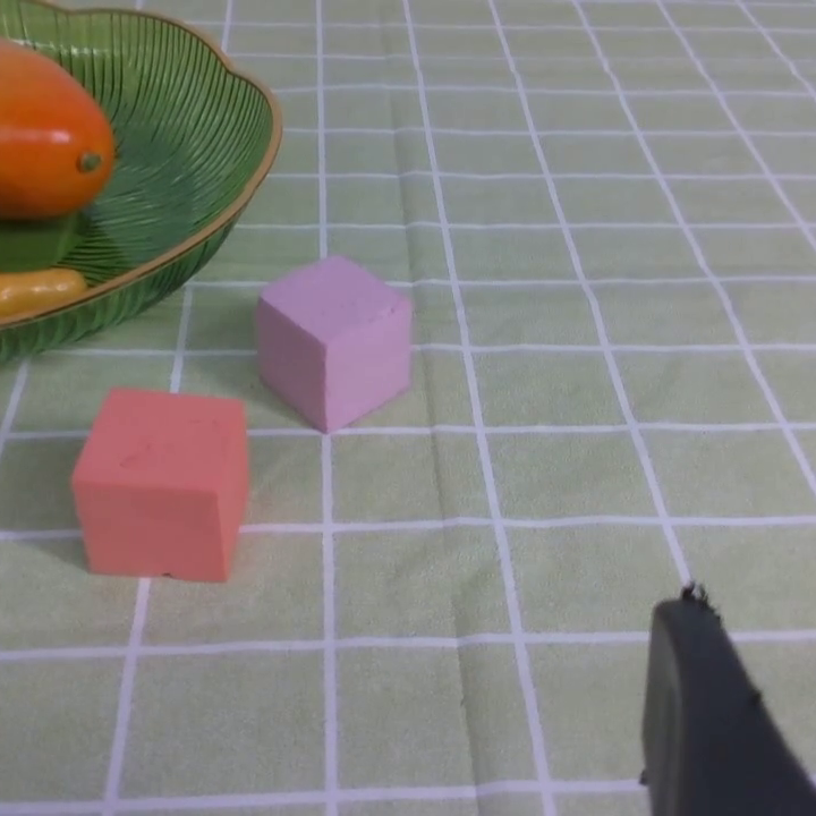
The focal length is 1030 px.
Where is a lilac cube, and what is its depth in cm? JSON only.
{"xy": [333, 339], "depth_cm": 30.0}
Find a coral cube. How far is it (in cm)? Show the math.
Location: (161, 482)
Edges: (153, 576), (167, 394)
Span in the image = sqrt((167 - 153)**2 + (576 - 394)**2) = 183 px
Actual span ~ 4.9 cm
Distance from the camera = focal length * actual span / span in the image = 1030 * 4.9 / 183 = 27.6 cm
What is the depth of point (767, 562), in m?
0.29
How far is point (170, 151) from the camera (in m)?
0.44
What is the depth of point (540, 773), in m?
0.24
